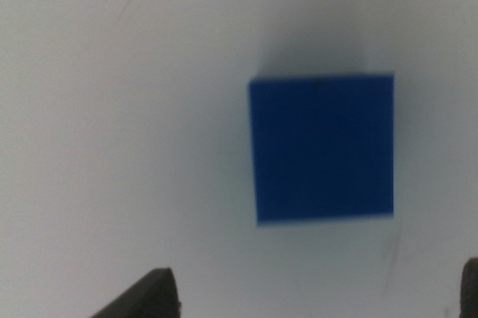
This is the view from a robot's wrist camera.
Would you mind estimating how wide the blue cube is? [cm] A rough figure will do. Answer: 5
